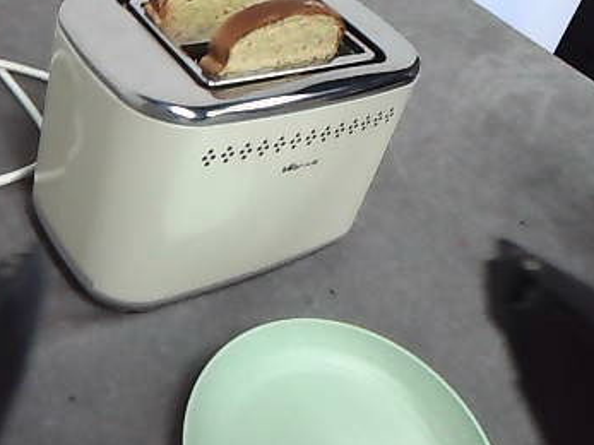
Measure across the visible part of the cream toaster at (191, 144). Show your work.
Real size ≈ 24.7 cm
Opposite edges: (40, 150), (389, 137)
Apparent size = sqrt((389 - 40)^2 + (150 - 137)^2) = 349 px
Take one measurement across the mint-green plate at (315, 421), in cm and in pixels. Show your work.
Real size ≈ 18.5 cm
Opposite edges: (185, 420), (475, 420)
Apparent size = 475 - 185 = 290 px
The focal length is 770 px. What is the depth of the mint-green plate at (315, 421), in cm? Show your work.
Depth = focal length * real size / apparent size = 770 * 18.5 / 290 = 49.1 cm
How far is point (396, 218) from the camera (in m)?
0.70
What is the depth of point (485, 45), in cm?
108.1
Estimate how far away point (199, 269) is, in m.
0.53
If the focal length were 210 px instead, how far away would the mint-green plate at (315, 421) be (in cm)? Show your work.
Depth = focal length * real size / apparent size = 210 * 18.5 / 290 = 13.4 cm
